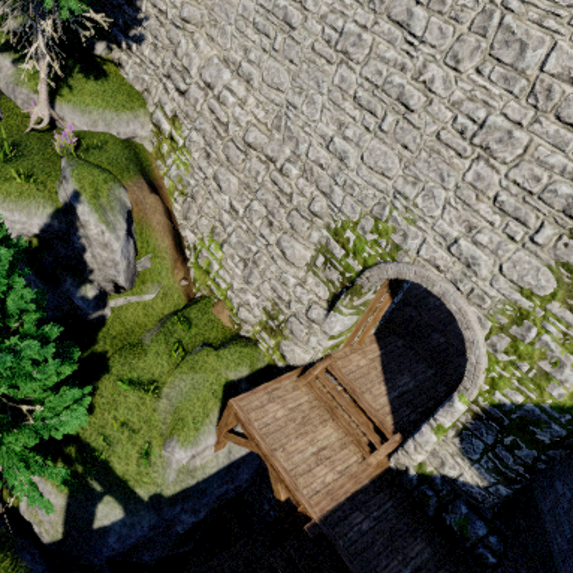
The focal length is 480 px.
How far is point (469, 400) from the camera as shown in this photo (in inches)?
374

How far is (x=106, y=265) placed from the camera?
11.6 m

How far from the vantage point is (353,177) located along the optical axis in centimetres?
1039

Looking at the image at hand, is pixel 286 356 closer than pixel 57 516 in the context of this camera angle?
No

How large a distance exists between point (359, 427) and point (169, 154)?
9151 mm

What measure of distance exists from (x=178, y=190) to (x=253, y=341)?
4.95m

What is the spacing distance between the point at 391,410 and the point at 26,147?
38.0 feet

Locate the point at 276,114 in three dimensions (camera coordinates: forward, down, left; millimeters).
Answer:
(11634, -4046, 286)

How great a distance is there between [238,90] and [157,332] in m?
6.58

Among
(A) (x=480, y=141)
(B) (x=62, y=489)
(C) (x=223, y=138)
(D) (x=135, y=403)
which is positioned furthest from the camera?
(C) (x=223, y=138)

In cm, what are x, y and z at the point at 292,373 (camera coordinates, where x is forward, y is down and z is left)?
(1224, 225, -13)

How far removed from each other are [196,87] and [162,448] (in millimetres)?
9347

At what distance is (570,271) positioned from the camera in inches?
306

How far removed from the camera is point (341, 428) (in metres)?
11.5

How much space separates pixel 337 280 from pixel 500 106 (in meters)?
4.87

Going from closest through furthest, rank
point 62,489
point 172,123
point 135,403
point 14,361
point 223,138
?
point 14,361
point 62,489
point 135,403
point 223,138
point 172,123

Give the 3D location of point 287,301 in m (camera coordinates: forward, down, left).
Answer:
(12.37, 0.41, -0.01)

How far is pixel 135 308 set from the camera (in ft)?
43.0

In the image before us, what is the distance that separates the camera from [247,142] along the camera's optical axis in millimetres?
12000

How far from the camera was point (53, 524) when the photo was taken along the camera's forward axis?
1040 cm

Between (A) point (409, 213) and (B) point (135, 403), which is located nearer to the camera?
(A) point (409, 213)

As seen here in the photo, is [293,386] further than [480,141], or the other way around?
[293,386]

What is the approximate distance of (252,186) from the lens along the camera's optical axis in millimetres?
12297
